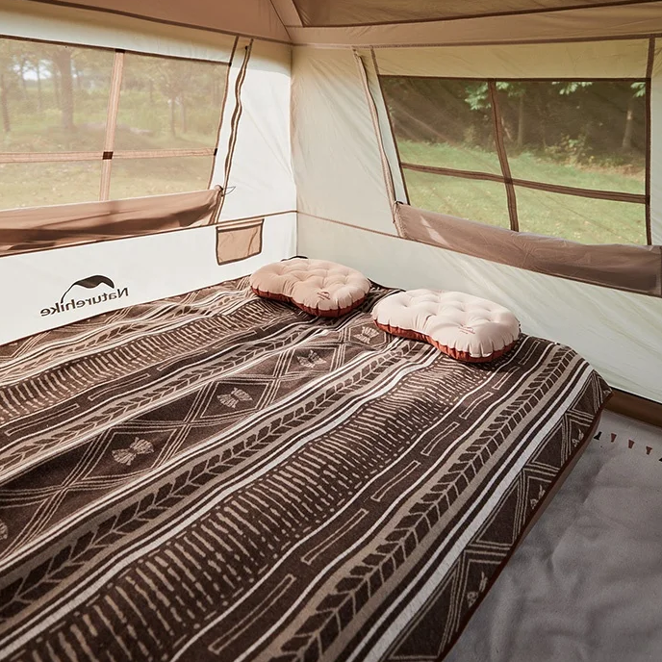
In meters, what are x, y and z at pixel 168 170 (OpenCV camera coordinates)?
(-0.75, -0.75, 2.74)

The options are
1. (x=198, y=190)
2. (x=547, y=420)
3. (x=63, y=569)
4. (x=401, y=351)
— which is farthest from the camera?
(x=198, y=190)

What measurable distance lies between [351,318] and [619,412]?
1230 millimetres

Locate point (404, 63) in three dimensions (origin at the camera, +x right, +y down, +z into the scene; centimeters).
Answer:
(33, -120, 264)

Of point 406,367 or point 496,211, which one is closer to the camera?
point 406,367

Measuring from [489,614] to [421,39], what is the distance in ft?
7.02

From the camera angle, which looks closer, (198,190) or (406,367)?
(406,367)

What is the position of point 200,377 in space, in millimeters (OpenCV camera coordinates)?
(-464, 167, 2077)

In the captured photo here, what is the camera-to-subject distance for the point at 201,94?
8.98ft

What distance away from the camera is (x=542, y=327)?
2623 millimetres

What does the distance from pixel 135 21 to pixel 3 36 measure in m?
0.51

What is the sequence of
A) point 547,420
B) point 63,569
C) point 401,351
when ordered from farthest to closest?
point 401,351
point 547,420
point 63,569

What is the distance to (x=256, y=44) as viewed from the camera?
286 cm

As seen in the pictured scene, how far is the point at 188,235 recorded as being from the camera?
2.95 metres

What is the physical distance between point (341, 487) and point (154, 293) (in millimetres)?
1725

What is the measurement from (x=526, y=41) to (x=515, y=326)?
1.06m

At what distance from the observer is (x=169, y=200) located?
110 inches

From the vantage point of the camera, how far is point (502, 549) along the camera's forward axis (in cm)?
152

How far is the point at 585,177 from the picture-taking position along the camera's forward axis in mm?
2268

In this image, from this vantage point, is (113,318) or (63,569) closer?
(63,569)

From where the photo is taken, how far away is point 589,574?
168 centimetres

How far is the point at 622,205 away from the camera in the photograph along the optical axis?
223 cm

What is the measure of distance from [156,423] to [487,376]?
1185 millimetres
